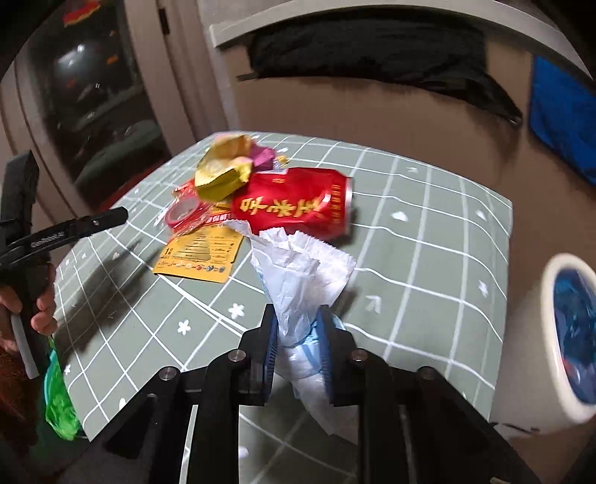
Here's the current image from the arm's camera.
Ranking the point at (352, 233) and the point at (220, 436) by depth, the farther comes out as the point at (352, 233).
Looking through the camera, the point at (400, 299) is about 6.3 inches away.
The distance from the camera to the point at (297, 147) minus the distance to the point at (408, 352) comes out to 8.0 inches.
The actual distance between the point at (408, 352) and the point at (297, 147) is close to 12.6 inches.
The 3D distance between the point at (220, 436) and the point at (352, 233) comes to 7.5 inches.
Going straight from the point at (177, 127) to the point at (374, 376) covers 37.8 inches.
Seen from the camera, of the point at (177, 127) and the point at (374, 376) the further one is the point at (177, 127).
